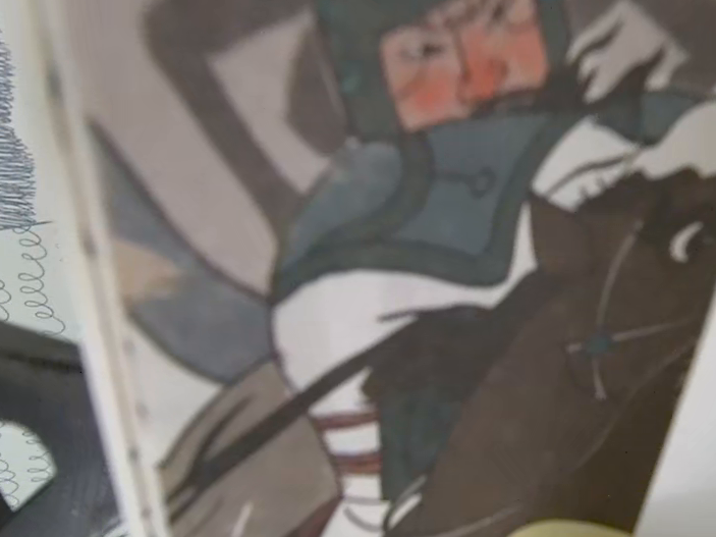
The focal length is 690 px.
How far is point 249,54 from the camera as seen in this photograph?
5.6 cm

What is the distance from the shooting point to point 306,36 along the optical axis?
5.6 cm

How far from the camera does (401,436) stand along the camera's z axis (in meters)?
0.07

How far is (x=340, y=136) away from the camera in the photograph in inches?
2.35

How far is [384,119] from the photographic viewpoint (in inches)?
2.35

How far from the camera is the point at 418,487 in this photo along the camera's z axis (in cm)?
7.7

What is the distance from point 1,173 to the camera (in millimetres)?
518
